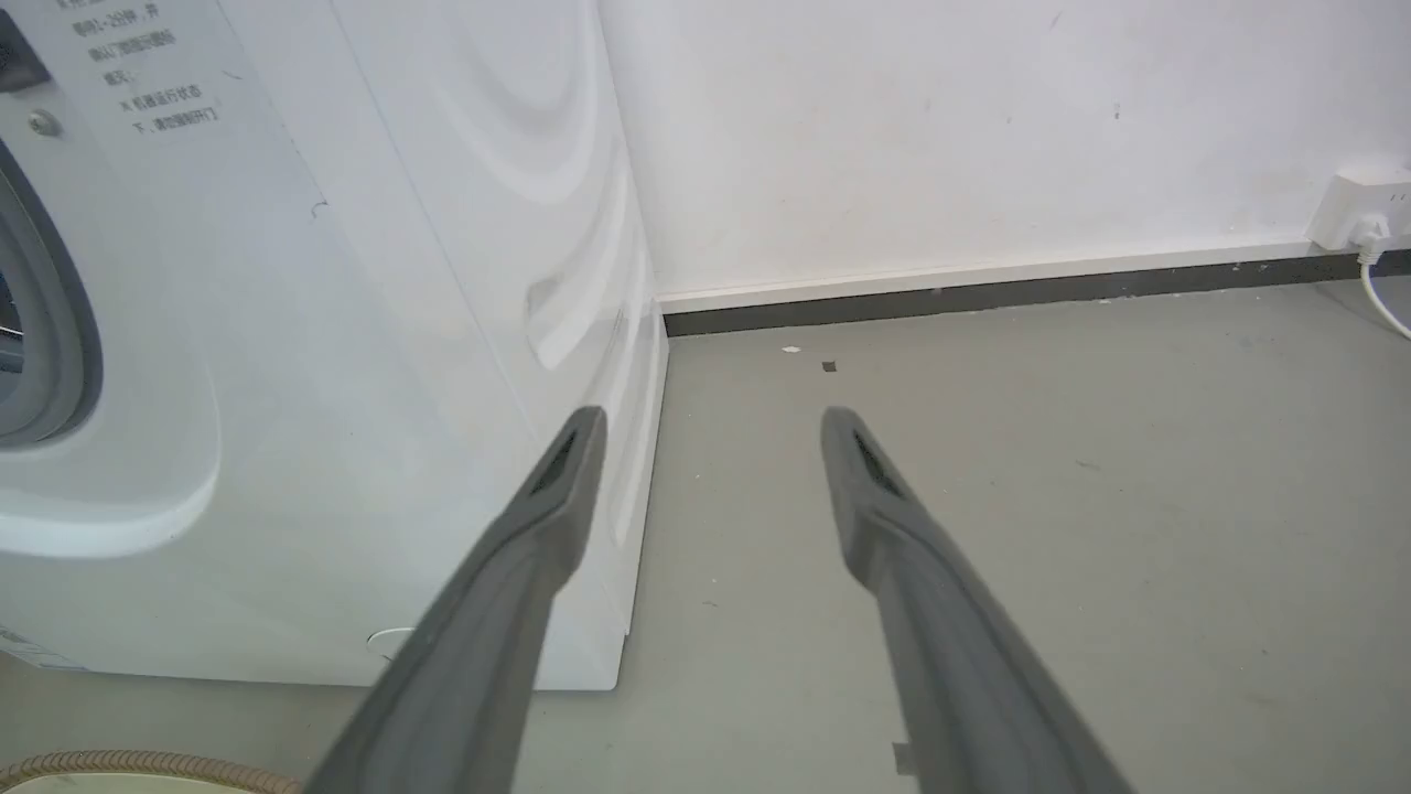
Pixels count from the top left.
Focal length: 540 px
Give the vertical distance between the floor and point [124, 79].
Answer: Point [124, 79] is 46.9 centimetres above the floor.
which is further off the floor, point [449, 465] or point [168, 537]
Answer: The one that's higher is point [449, 465].
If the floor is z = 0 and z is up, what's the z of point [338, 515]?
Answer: Point [338, 515] is 27.2 centimetres above the floor.
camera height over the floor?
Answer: The lens's height over the floor is 47.3 centimetres.
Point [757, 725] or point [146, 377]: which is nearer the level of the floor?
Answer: Of point [757, 725] and point [146, 377], point [757, 725] is lower.
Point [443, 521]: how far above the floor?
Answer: Point [443, 521] is 26.3 centimetres above the floor.
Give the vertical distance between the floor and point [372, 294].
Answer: Measured up from the floor, point [372, 294] is at 39.1 centimetres.
